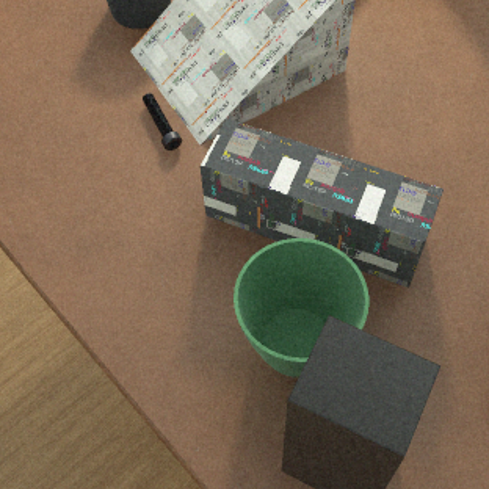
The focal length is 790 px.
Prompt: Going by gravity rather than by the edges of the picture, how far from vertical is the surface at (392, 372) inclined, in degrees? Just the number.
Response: 90

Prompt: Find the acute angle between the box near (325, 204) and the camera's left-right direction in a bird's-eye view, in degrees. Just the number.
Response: 23

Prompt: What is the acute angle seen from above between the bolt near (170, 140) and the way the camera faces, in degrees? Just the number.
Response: 24

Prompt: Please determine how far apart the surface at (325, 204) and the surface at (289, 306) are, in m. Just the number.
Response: 0.097

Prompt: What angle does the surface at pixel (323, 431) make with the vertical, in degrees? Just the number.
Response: 0

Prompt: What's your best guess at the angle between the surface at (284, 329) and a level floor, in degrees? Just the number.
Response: 0

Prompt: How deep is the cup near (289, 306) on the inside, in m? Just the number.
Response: 0.084

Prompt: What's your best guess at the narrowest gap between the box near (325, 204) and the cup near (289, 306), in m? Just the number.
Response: 0.032

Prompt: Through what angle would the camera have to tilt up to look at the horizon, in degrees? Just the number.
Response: 61

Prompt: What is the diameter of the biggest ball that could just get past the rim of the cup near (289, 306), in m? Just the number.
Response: 0.094

